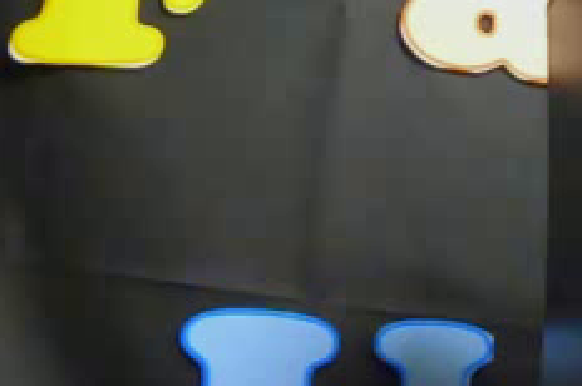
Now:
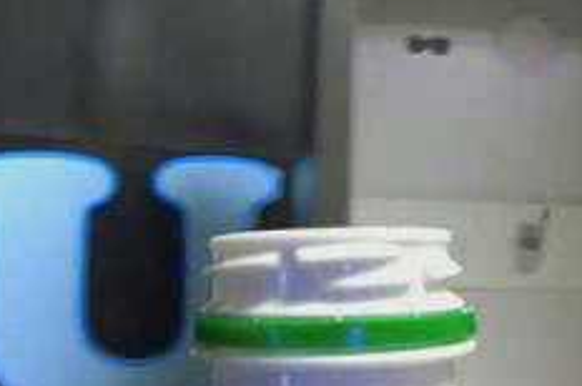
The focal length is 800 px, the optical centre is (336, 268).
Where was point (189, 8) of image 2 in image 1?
[406, 168]
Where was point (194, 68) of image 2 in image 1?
[414, 231]
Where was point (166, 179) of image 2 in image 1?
[388, 341]
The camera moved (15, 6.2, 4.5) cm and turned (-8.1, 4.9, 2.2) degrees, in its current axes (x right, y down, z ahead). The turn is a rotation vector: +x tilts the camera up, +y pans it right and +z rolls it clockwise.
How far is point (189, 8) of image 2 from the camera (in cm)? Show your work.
Same point in image 1: (406, 168)
Lens distortion: too large to triangulate
Depth ≈ 77.3 cm
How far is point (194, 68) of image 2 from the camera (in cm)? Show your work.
Same point in image 1: (414, 231)
Lens distortion: too large to triangulate
Depth ≈ 76.7 cm
